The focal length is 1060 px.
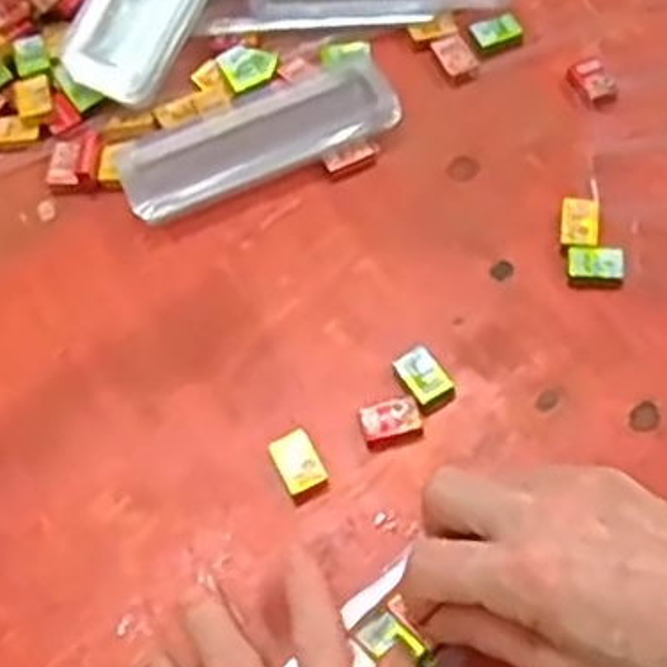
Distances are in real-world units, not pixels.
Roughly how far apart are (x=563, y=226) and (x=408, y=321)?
0.284 ft

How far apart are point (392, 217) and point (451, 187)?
0.108 ft

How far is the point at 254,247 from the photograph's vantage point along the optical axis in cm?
51.0

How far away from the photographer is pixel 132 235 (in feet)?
1.714

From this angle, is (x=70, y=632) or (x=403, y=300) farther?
(x=403, y=300)

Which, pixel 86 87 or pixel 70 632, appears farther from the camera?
pixel 86 87

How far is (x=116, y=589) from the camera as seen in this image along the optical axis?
43.5 cm

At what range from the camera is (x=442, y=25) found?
55.7 centimetres

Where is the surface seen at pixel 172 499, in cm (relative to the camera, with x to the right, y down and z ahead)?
(-6.7, 7.0, 45.1)

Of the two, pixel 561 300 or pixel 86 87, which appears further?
pixel 86 87

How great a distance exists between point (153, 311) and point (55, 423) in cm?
6.7

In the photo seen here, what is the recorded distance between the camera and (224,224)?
521 mm

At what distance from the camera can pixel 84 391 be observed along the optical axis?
48.2 cm

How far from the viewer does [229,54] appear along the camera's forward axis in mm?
553

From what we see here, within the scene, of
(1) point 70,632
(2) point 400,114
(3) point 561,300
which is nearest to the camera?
(1) point 70,632

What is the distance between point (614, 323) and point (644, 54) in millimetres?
159

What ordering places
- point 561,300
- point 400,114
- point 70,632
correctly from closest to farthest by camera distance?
1. point 70,632
2. point 561,300
3. point 400,114

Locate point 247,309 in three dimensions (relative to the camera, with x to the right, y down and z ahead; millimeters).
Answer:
(-40, -11, 493)

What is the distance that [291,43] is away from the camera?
0.564 metres

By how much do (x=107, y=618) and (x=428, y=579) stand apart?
14.0 centimetres

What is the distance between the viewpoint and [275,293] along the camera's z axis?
49.6 centimetres

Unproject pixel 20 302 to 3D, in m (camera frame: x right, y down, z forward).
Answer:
(-0.148, -0.015, 0.509)
